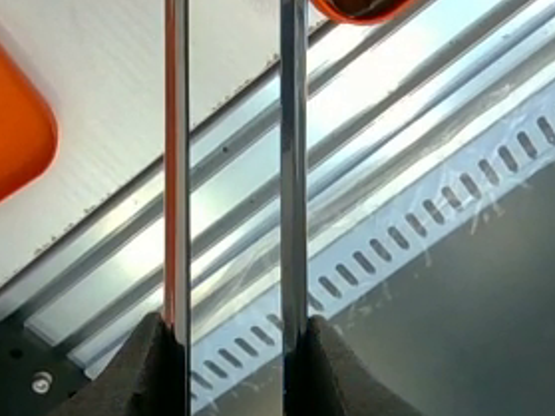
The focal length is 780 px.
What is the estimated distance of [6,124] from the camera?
1.094ft

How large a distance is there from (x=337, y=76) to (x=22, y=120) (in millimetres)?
139

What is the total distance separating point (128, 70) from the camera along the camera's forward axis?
1.092 feet

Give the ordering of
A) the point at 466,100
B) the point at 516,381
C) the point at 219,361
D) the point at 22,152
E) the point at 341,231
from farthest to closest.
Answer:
the point at 516,381 > the point at 219,361 > the point at 341,231 > the point at 466,100 > the point at 22,152

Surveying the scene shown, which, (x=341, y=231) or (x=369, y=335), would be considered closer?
(x=341, y=231)

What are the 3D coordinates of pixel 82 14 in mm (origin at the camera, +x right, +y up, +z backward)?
(-79, 78, -318)

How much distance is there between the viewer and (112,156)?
1.154 ft

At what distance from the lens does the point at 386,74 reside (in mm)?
356

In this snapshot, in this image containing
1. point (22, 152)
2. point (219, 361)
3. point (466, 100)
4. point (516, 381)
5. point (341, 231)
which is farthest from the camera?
point (516, 381)

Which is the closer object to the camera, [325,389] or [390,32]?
[325,389]

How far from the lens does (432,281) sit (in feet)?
1.382

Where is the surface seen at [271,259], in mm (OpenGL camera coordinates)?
(-3, -26, -395)

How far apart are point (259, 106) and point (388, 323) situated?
0.151 metres

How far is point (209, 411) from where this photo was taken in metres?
0.441

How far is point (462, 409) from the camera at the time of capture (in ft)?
1.551

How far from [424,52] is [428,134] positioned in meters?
0.041

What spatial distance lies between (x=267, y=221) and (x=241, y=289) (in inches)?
1.62

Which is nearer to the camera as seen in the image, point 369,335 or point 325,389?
point 325,389

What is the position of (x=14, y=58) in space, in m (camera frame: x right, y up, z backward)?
(-0.109, 0.062, -0.321)

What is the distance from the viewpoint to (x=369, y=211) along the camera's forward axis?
39.2cm

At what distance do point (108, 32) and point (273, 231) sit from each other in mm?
126

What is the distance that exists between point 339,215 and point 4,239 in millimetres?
161

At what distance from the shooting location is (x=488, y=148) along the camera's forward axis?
385 mm
